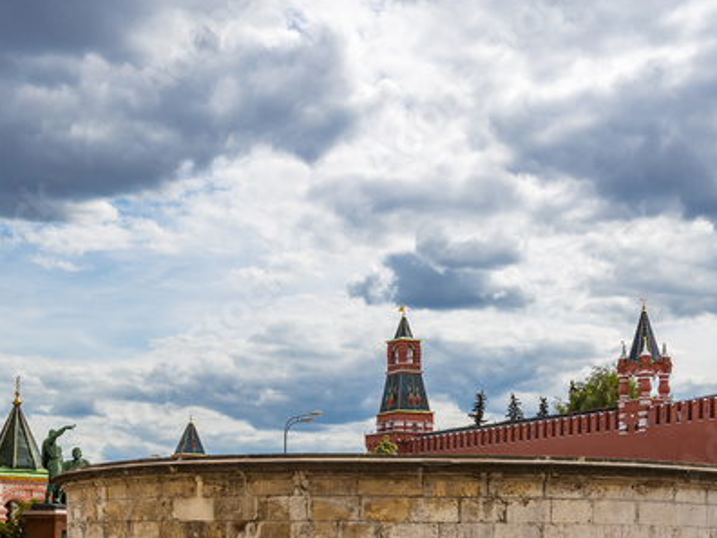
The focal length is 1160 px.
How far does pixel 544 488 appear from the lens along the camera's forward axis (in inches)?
424

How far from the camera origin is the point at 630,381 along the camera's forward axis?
7482cm

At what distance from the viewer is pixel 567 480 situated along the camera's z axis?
10.9m

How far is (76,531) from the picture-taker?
12337mm

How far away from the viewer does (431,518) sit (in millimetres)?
10577

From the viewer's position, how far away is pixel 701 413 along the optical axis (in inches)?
2708

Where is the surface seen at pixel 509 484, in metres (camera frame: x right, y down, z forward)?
(1.41, 2.02, 10.68)

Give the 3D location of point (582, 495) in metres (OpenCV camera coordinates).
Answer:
(2.14, 2.17, 10.92)

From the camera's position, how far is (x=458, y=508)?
10.6 meters

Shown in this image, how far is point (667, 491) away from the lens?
1135cm

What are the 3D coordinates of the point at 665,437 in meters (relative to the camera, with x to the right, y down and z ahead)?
(18.76, 10.36, 70.14)

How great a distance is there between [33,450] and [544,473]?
45637 mm

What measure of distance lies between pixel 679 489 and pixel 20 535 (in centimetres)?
3206

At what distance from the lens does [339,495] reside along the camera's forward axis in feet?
34.9
